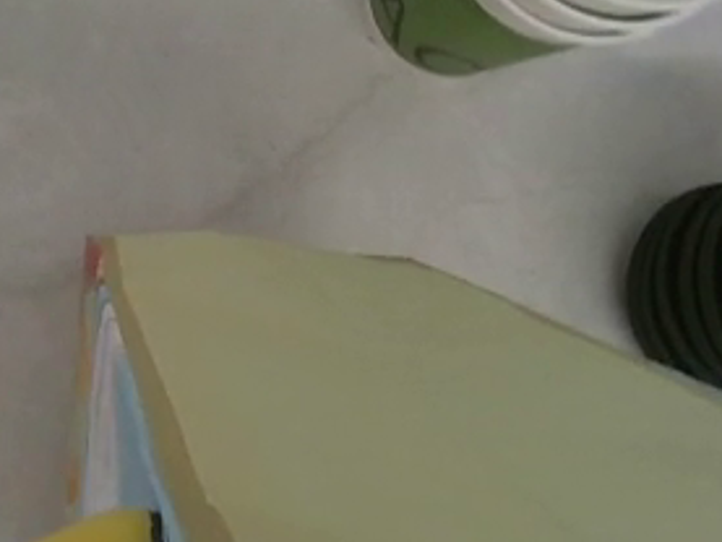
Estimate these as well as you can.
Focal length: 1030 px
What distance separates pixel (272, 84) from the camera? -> 40.1 cm.
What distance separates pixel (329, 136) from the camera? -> 41.0 cm.
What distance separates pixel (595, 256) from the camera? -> 45.2 cm.
